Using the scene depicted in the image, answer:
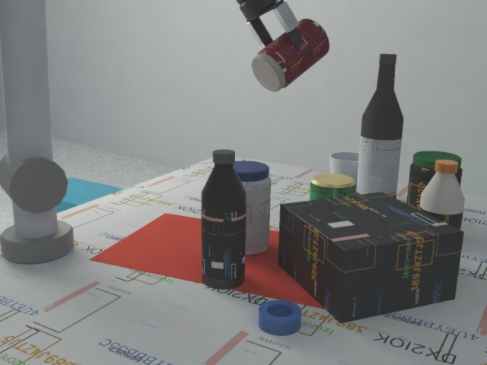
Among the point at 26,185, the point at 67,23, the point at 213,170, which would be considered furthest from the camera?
the point at 67,23

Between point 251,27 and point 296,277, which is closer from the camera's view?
point 296,277

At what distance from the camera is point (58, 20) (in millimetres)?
5000

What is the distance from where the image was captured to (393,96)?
3.354ft

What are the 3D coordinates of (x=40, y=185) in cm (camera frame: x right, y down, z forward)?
(-29.9, 0.5, 82.8)

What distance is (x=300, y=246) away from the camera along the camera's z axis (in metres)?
0.780

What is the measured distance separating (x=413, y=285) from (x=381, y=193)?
0.644 ft

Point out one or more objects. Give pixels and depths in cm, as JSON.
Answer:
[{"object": "jar", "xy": [289, 58], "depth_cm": 102.2}, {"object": "box", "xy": [368, 254], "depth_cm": 68.3}]

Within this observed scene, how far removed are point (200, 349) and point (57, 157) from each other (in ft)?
14.325

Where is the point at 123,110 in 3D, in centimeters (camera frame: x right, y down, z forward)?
(-100.0, -60.0, 468.9)

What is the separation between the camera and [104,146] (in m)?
4.962

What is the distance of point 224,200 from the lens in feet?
2.432

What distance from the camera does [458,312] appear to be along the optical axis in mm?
730

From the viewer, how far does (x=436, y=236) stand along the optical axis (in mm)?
716

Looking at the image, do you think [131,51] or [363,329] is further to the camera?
[131,51]

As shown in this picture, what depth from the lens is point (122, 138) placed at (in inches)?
187.92

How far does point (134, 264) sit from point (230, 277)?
0.168m

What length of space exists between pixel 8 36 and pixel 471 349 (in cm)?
71.9
